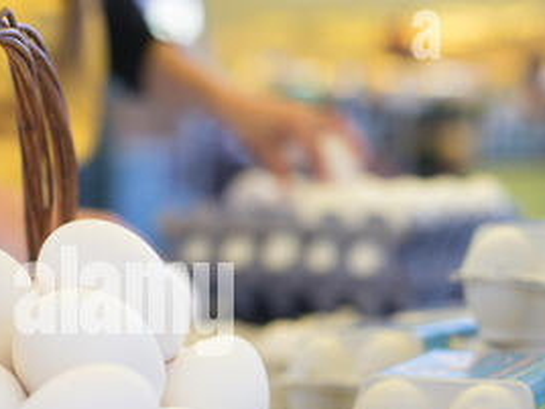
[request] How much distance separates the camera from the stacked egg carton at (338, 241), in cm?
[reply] approx. 132.2 cm
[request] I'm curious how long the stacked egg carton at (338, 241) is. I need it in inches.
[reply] approx. 11.5 in
